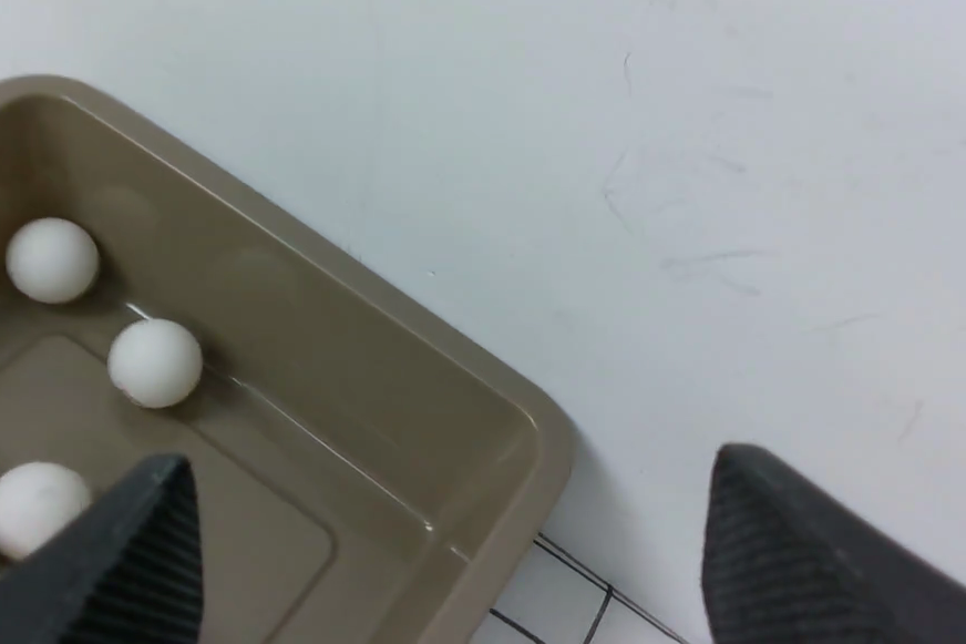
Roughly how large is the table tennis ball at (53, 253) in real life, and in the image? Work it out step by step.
Actual size ≈ 4.0 cm
Opposite edges: (53, 218), (53, 303)
Size in pixels = 303 − 218 = 85 px
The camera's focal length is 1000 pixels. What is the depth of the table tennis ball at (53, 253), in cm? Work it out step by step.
Distance = focal length × actual size / size in pixels = 1000 × 4.0 / 85 = 47.1 cm
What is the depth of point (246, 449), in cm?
47.3
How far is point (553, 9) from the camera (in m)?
0.301
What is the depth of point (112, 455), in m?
0.456
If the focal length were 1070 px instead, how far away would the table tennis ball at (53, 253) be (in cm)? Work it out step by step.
Distance = focal length × actual size / size in pixels = 1070 × 4.0 / 85 = 50.4 cm
